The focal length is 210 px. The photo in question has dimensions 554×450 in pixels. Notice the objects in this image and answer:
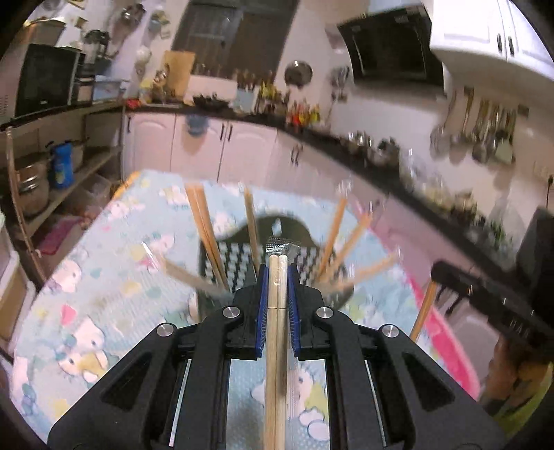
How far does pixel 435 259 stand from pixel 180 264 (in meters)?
0.65

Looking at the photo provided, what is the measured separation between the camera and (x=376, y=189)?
730 mm

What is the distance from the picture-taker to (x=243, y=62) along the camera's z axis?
1.73 meters

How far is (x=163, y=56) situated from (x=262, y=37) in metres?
1.02

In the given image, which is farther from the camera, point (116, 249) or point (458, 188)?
point (458, 188)

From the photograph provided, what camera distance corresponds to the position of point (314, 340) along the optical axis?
0.212 ft

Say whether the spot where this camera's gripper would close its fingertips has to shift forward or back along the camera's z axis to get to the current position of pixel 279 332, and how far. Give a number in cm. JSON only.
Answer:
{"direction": "back", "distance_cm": 3.3}

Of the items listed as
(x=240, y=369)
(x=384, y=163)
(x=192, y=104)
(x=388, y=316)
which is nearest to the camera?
(x=240, y=369)

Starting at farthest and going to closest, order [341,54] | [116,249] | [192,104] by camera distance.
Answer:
1. [341,54]
2. [192,104]
3. [116,249]

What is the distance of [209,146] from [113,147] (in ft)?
2.59

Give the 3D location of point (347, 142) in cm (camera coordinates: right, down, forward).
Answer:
(34.1, -37.5, 94.2)

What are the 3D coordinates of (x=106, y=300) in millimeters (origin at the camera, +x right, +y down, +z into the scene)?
(-249, 116, 221)

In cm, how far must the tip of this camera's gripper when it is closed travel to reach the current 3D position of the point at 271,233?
11.9

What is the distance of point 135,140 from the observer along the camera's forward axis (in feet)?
4.20

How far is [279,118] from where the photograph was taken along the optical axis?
1.88 meters

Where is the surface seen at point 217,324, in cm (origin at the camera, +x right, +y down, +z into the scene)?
(-2.1, 3.8, 7.0)

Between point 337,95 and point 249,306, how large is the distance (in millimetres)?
2160

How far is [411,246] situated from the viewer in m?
0.57

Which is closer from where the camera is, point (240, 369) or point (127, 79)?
point (240, 369)

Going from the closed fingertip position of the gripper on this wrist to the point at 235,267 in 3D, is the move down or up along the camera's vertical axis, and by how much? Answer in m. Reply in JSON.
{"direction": "down", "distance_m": 0.023}

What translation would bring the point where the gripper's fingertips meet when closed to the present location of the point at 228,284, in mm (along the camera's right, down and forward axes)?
(-64, 50, 141)

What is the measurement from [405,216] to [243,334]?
689 millimetres

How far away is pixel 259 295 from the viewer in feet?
0.30

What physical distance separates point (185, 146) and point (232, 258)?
1497mm

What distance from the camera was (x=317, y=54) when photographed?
1760mm

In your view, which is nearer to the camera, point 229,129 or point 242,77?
point 229,129

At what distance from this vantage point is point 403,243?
60.8cm
